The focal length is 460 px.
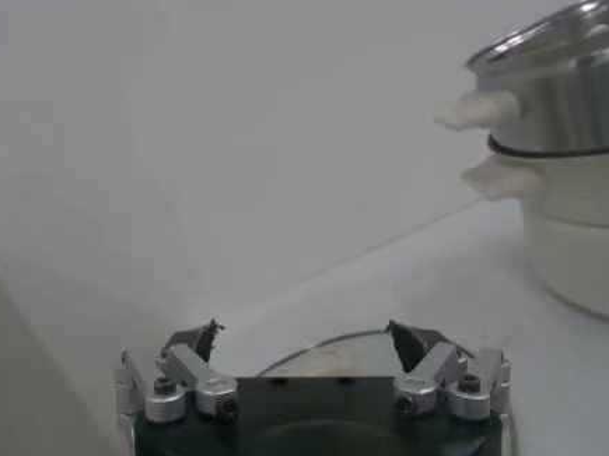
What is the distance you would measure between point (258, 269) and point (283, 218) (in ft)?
0.285

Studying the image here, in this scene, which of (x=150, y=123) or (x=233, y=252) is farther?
(x=233, y=252)

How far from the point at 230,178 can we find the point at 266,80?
141 millimetres

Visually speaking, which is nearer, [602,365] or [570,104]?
[570,104]

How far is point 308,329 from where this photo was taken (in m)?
0.561

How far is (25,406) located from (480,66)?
2.648 feet

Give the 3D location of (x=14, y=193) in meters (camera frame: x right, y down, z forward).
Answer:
(-0.406, -0.048, 0.619)

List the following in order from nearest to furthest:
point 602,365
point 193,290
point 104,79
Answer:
point 602,365 → point 104,79 → point 193,290

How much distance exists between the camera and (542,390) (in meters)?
0.340

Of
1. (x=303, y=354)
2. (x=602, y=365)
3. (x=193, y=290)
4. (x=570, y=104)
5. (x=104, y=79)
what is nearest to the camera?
(x=570, y=104)

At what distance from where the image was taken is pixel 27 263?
651 millimetres

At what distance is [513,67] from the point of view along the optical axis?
310mm

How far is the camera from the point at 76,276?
66.5cm

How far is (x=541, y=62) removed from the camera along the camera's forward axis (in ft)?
0.954

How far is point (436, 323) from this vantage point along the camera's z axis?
0.470m

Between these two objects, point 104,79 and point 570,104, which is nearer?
point 570,104

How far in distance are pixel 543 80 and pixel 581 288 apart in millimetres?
165

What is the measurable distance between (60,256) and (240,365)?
1.059ft

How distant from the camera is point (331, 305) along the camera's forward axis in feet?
1.938

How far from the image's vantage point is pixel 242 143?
0.629m

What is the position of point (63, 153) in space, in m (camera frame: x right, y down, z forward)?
(-0.330, -0.102, 0.609)

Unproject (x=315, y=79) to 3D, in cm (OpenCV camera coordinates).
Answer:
(1.4, -19.7, 61.1)

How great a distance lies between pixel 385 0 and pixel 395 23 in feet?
0.099
